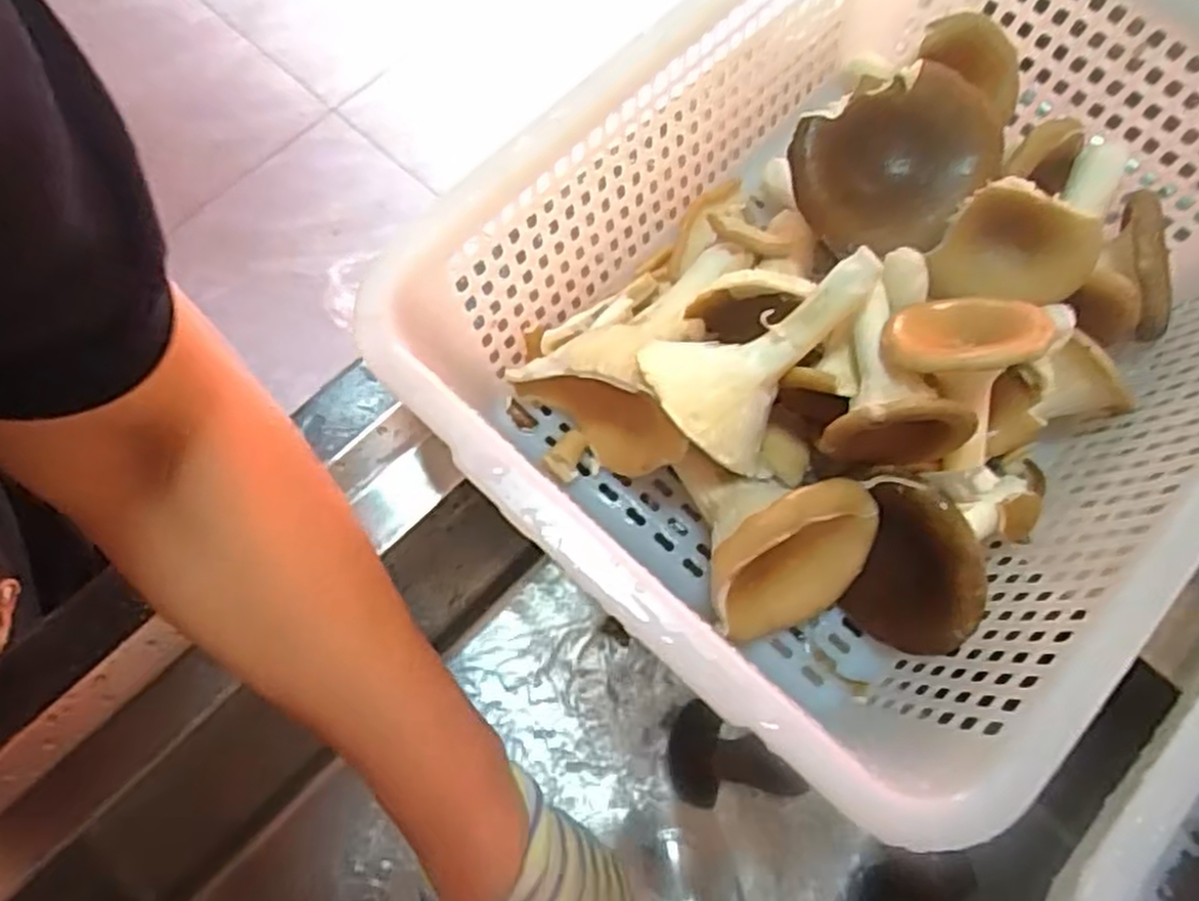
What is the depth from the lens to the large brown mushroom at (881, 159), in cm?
38.3
